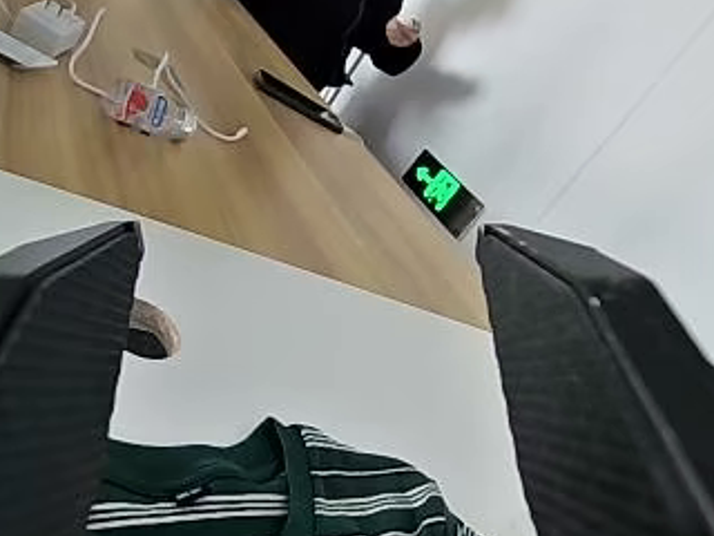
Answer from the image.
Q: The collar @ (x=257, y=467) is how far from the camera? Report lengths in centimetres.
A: Looking through the camera, the collar @ (x=257, y=467) is about 33.2 cm away.
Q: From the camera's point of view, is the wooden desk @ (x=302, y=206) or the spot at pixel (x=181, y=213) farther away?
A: From the camera's viewpoint, the farther of the spot at pixel (x=181, y=213) and the wooden desk @ (x=302, y=206) is the wooden desk @ (x=302, y=206).
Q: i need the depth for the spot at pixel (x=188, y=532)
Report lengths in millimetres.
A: The spot at pixel (x=188, y=532) has a depth from the camera of 278 mm.
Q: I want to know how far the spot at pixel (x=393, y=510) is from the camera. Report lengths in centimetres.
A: The spot at pixel (x=393, y=510) is at a depth of 37.3 cm.
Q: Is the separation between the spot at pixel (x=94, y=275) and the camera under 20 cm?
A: yes
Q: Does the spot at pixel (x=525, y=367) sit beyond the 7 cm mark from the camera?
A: yes
